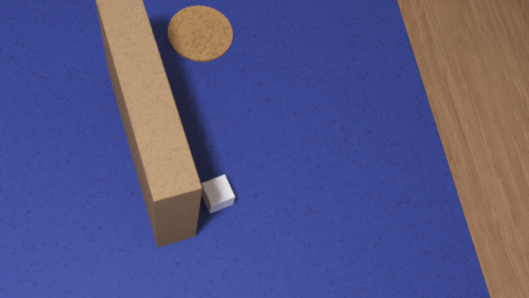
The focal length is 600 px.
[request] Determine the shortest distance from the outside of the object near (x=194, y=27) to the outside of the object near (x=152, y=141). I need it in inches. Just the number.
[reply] 2
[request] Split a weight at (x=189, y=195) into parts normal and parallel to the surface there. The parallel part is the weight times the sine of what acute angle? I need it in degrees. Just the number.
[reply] 89
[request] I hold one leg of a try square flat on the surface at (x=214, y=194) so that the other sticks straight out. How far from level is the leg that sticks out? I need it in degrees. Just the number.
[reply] 90
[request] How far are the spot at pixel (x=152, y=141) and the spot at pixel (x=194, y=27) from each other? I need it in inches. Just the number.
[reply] 12
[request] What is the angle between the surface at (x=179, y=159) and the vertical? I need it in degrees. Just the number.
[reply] 90
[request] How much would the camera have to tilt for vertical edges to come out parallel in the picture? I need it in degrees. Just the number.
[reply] 65
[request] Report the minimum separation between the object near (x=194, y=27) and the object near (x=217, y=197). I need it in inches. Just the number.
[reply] 7
